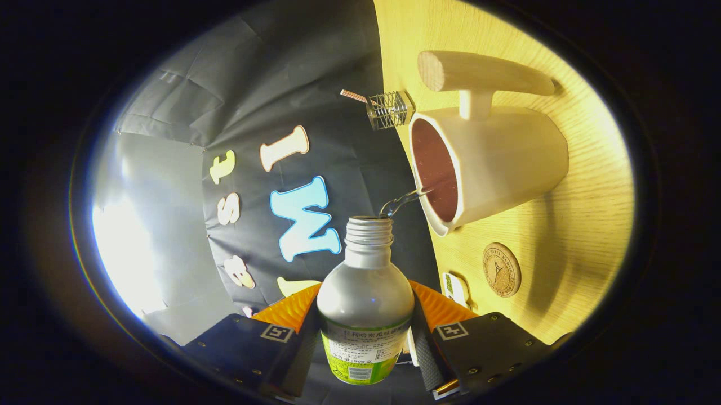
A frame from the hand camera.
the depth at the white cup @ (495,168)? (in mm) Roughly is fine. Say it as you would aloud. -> Seventy millimetres.
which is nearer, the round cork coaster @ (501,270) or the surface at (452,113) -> The surface at (452,113).
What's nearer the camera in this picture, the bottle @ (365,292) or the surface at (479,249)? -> The bottle @ (365,292).
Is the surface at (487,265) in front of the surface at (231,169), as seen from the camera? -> Yep.
